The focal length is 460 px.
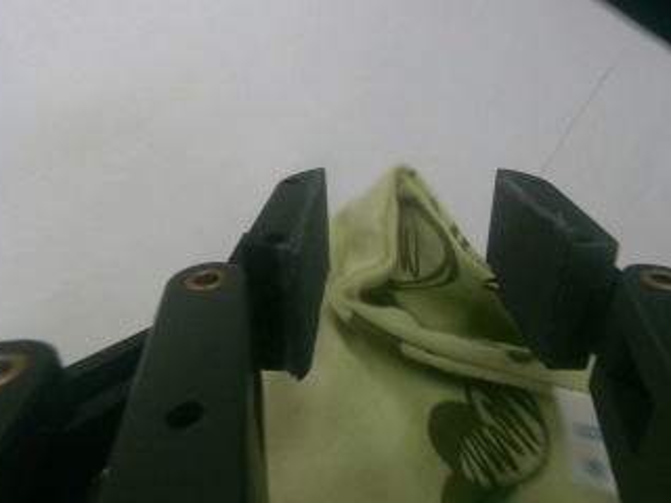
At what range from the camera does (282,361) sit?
86 mm

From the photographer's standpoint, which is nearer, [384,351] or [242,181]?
[384,351]

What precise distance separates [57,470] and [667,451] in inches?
3.15

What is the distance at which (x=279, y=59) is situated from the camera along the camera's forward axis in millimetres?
225

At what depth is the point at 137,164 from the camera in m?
0.188

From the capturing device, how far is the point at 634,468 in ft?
0.206

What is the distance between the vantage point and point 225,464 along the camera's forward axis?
0.157 feet

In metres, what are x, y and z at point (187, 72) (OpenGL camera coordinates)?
(-0.066, 0.081, -0.212)

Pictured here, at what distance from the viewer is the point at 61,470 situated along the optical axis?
65 mm

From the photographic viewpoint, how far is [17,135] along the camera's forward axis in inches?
7.25

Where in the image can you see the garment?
(397,420)

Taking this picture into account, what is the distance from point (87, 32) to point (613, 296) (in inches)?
9.15

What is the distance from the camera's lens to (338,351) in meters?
0.163

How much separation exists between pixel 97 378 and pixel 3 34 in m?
0.197

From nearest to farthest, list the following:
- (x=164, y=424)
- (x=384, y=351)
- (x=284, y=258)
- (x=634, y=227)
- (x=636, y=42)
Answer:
(x=164, y=424) → (x=284, y=258) → (x=384, y=351) → (x=634, y=227) → (x=636, y=42)

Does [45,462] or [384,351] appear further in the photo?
[384,351]

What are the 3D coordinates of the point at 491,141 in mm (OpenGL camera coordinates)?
(81, 57, -227)

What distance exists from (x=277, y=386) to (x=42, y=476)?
99 millimetres
